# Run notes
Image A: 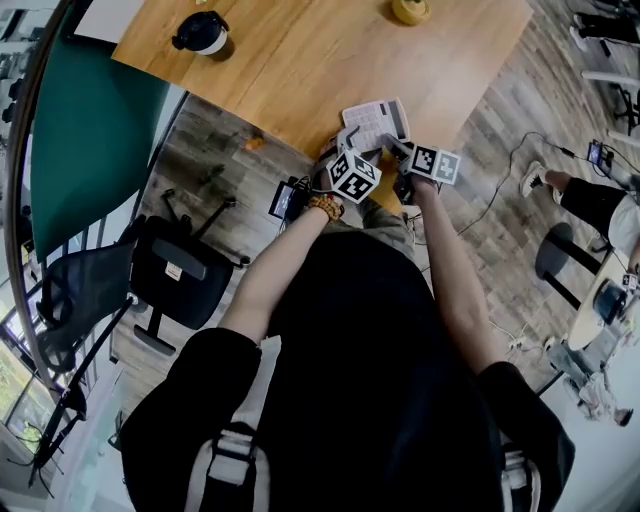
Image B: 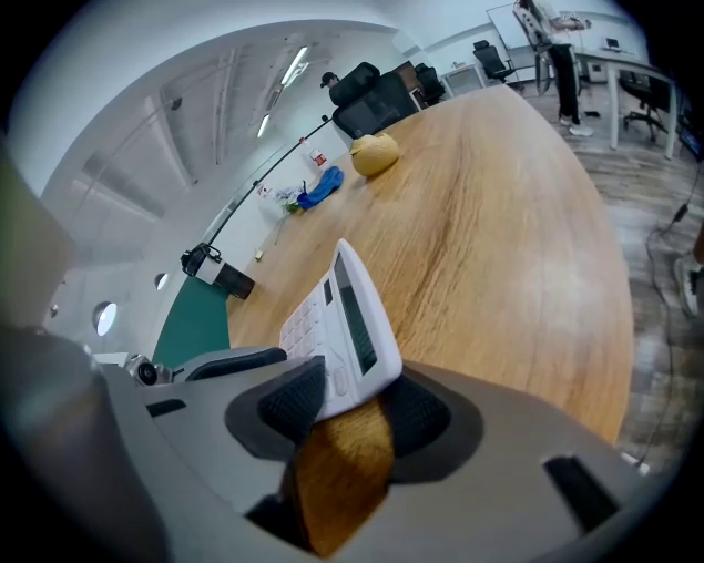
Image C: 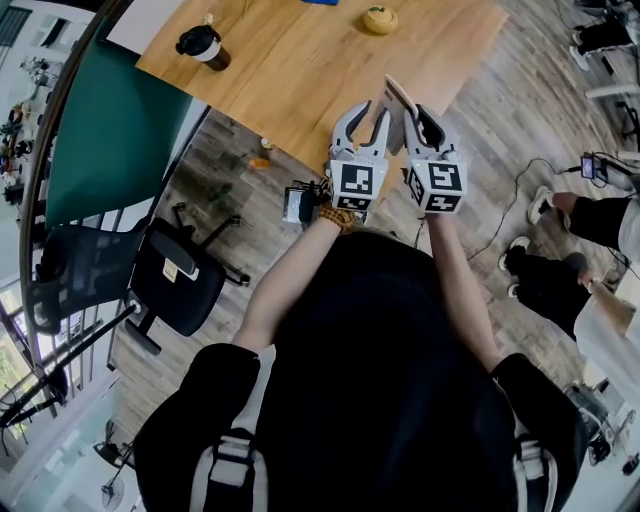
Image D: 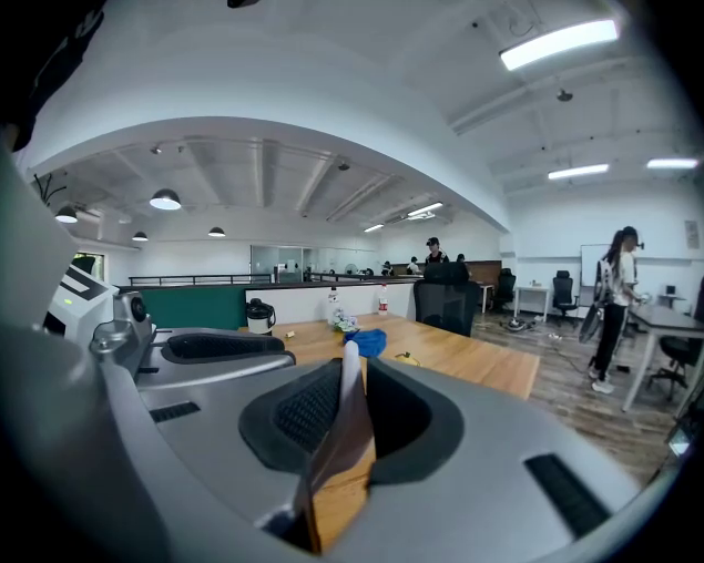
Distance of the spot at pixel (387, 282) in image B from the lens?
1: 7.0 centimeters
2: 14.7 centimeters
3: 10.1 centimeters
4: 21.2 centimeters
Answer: 2
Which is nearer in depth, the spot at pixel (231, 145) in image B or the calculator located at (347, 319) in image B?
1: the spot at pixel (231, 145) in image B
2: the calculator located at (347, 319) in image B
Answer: 2
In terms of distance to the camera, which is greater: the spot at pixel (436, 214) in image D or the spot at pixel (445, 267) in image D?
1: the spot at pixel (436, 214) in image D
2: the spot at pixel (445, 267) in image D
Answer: 1
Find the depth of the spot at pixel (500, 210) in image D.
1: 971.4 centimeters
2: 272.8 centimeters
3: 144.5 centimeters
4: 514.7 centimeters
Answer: 2
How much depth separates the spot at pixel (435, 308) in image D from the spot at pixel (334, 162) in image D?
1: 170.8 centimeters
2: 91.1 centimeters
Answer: 1
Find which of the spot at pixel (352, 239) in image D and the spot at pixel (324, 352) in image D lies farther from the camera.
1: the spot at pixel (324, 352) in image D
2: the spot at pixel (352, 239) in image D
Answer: 2
